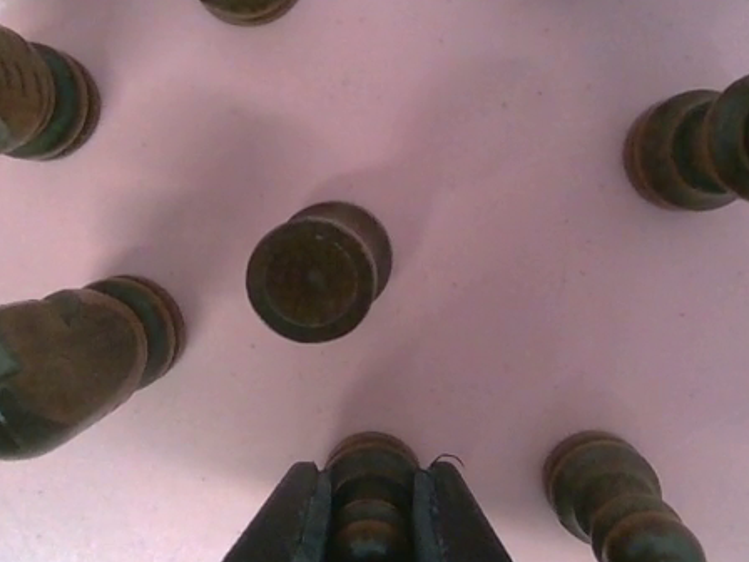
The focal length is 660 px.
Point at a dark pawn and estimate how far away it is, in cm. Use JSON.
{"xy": [604, 490], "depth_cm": 8.7}
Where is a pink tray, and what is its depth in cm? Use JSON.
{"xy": [452, 84], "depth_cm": 9.5}
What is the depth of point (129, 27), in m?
0.096
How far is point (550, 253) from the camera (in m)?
0.097
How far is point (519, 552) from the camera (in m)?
0.102
